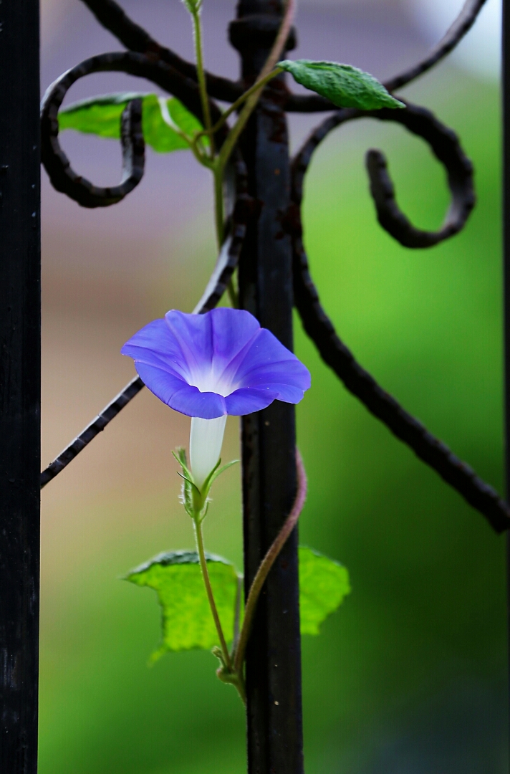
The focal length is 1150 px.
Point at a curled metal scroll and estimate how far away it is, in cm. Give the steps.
Pixel: (203, 306)
Endpoints: (41, 486), (246, 166)
Size in pixels = √((246 − 41)² + (486 − 166)²) = 380 px
Real size ≈ 13.4 cm
Distance from the camera = focal length × real size ÷ size in pixels = 1150 × 13.4 ÷ 380 = 40.6 cm
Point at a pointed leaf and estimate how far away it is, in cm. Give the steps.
Pixel: (152, 118)
Endpoints: (59, 112), (201, 126)
Size in pixels = √((201 − 59)² + (126 − 112)²) = 143 px
Real size ≈ 5.8 cm
Distance from the camera = focal length × real size ÷ size in pixels = 1150 × 5.8 ÷ 143 = 46.6 cm
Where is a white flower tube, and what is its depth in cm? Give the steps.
Pixel: (205, 446)
Endpoints: (198, 487), (210, 419)
Size in pixels = √((210 − 198)² + (487 − 419)²) = 69 px
Real size ≈ 2.3 cm
Distance from the camera = focal length × real size ÷ size in pixels = 1150 × 2.3 ÷ 69 = 38.3 cm
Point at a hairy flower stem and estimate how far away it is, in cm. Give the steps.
Pixel: (269, 563)
Endpoints: (233, 670), (300, 455)
Size in pixels = √((300 − 233)² + (670 − 455)²) = 225 px
Real size ≈ 7.8 cm
Distance from the camera = focal length × real size ÷ size in pixels = 1150 × 7.8 ÷ 225 = 39.9 cm
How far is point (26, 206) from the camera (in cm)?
35.9
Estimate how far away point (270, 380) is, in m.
0.372
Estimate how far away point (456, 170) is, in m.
0.470
